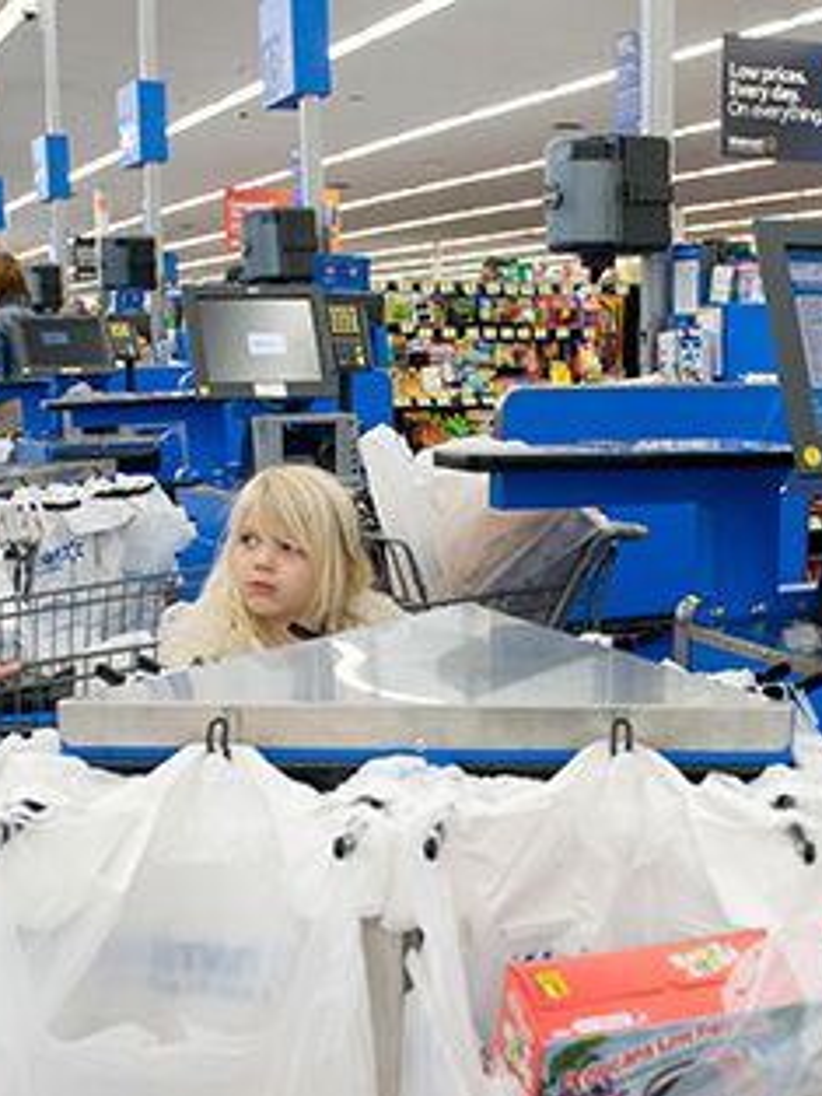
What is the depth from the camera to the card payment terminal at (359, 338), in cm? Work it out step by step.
Edge pixels: (356, 293), (356, 371)
Actual size across the view: about 26.8 cm
Apparent size = 371 - 293 = 78 px
Focal length: about 1550 px
Depth = focal length * actual size / apparent size = 1550 * 26.8 / 78 = 532.6 cm
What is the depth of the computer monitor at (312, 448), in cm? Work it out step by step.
Edge pixels: (250, 451), (358, 451)
Actual size across the view: about 33.6 cm
Apparent size = 358 - 250 = 108 px
Depth = focal length * actual size / apparent size = 1550 * 33.6 / 108 = 482.2 cm
